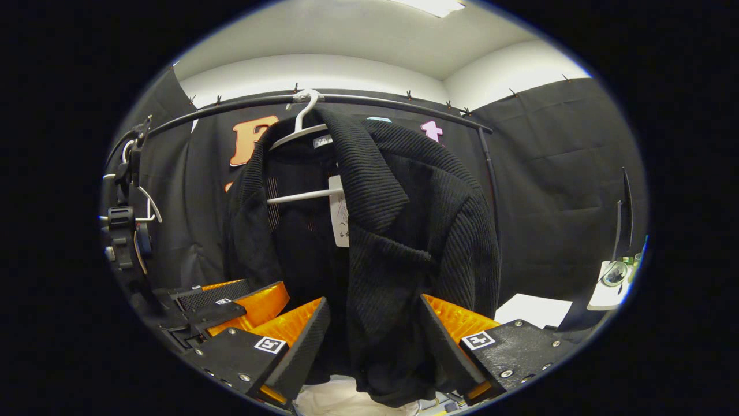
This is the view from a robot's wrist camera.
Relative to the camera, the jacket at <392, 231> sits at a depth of 16.0 cm.
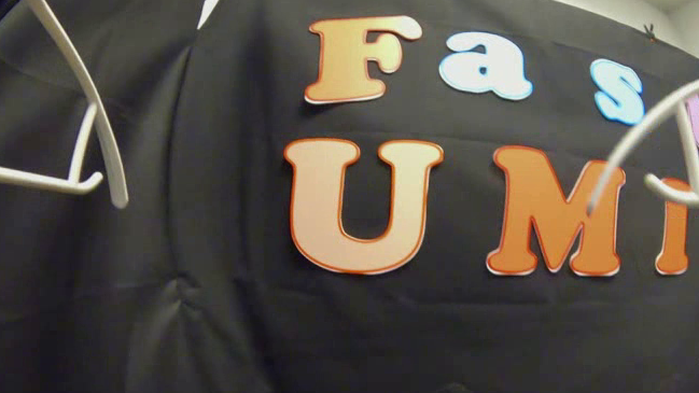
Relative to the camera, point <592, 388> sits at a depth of 51.4 cm.
